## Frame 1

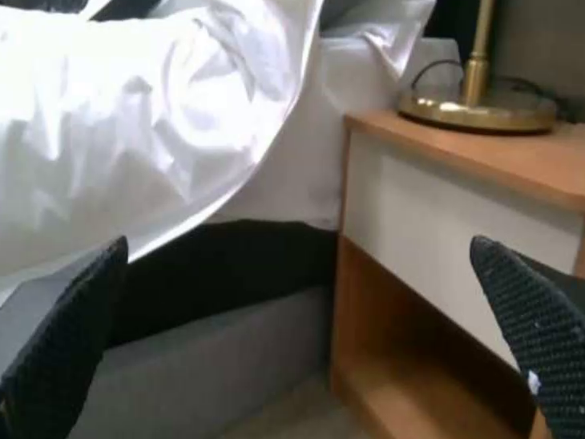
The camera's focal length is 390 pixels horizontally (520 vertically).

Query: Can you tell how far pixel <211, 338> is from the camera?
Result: 26.6 inches
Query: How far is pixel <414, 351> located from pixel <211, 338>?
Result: 17.3 inches
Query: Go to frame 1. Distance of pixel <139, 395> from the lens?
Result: 24.3 inches
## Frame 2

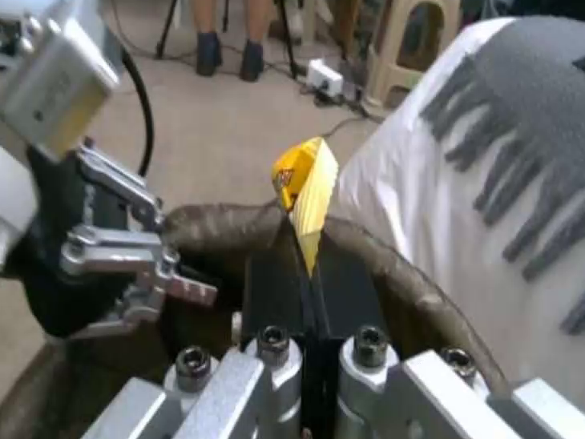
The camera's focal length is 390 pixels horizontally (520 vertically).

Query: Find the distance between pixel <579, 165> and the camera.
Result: 15.7 inches
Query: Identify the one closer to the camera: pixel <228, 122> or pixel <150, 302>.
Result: Pixel <150, 302>
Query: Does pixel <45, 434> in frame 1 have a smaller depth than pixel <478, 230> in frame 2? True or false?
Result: True
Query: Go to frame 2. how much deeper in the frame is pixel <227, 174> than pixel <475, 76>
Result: 25.6 inches
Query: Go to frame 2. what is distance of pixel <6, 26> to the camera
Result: 47.9 inches
